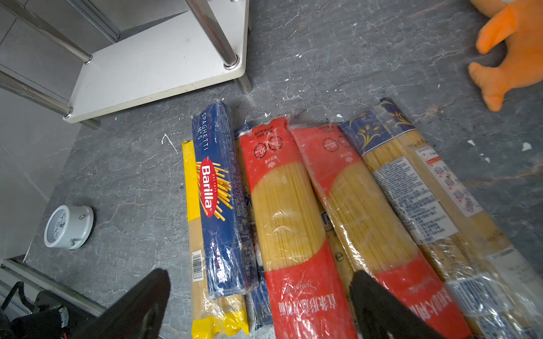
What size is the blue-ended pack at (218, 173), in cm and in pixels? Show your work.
Physical size: about 25.9 cm
Opposite edges: (210, 105), (234, 294)
Size in the image = sqrt((234 - 210)^2 + (294 - 105)^2) = 191 px
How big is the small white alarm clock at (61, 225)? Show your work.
Physical size: about 9.8 cm
Opposite edges: (46, 224), (91, 228)
Size in the image = sqrt((91 - 46)^2 + (228 - 224)^2) = 45 px
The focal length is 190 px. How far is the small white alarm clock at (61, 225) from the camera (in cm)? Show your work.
Depth = focal length * physical size / size in the image = 190 * 9.8 / 45 = 41.4 cm
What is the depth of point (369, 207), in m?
0.214
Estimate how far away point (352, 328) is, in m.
0.182
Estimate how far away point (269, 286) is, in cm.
21.9
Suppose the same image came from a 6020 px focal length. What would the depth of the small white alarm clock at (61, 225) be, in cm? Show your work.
Depth = focal length * physical size / size in the image = 6020 * 9.8 / 45 = 1311.0 cm
